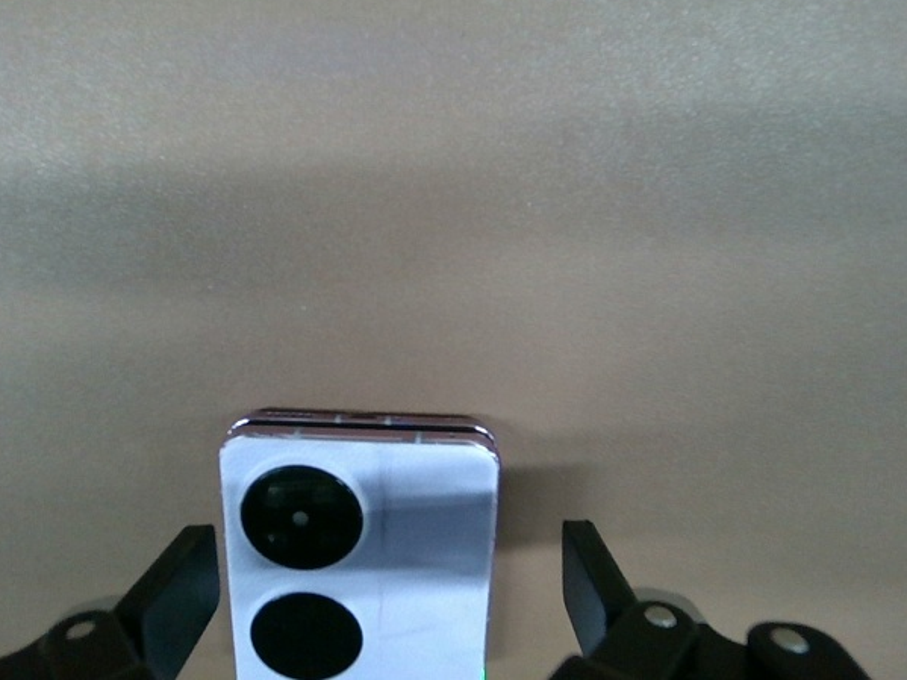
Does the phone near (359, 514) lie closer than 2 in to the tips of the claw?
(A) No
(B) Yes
B
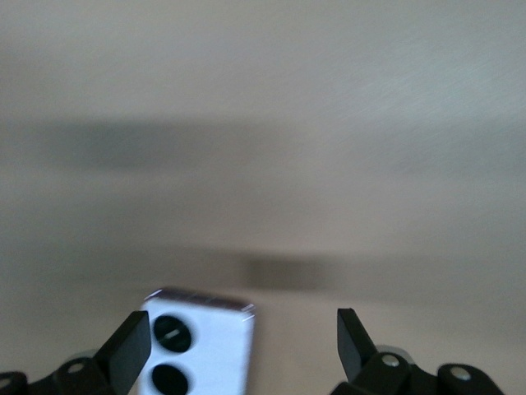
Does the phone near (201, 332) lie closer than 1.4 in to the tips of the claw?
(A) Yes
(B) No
B
